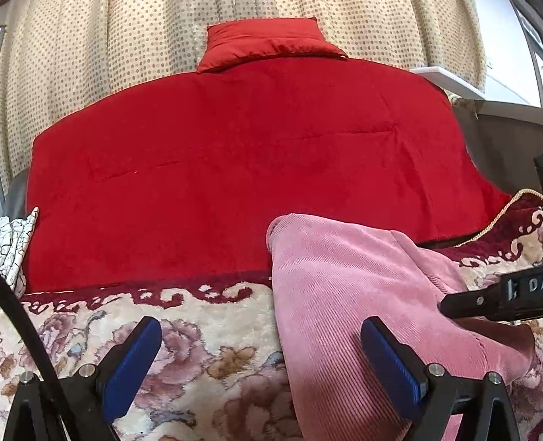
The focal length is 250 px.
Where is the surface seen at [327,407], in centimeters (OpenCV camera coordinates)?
(3.2, 9.9, 10.0)

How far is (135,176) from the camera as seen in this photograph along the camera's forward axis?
0.469 m

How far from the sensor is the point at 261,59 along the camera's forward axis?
1.787 feet

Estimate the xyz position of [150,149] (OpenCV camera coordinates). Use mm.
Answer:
(-268, -166, 486)

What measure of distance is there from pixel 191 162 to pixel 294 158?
0.210 meters

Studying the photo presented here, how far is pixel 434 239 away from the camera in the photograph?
1.399ft

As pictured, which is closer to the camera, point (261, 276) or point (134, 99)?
point (261, 276)

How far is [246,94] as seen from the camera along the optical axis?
0.520m

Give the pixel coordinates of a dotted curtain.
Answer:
(101,36)

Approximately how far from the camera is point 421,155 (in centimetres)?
48.6

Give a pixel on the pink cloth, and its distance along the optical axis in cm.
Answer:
[340,294], 17.6 cm

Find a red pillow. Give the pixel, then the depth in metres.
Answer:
(272, 44), 0.533 metres

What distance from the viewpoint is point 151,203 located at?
0.453 m

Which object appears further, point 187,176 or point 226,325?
point 187,176

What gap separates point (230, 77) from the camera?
53.4 centimetres

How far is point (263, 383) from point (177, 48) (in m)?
0.965

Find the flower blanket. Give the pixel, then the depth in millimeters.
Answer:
(201, 373), 202 millimeters

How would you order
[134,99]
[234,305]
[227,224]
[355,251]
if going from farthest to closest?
[134,99] > [227,224] > [234,305] > [355,251]

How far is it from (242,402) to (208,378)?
46 mm

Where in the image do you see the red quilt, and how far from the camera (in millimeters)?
(240,167), 477 millimeters

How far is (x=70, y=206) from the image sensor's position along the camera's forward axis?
1.479 ft

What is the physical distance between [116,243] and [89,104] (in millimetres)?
668
